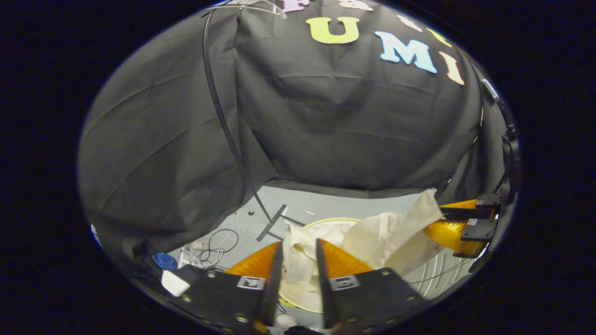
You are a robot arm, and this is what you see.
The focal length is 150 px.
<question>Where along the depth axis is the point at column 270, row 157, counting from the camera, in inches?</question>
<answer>Estimated at 44.7in.</answer>
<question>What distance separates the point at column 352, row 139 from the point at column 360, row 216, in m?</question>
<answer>Estimated: 0.566m.</answer>
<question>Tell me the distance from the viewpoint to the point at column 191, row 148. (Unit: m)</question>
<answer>0.696m or so.</answer>
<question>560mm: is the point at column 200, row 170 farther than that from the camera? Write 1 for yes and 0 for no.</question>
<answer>1</answer>
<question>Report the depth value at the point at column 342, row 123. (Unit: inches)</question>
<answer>That's 29.8in.</answer>
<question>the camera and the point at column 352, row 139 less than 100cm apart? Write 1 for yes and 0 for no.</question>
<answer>1</answer>
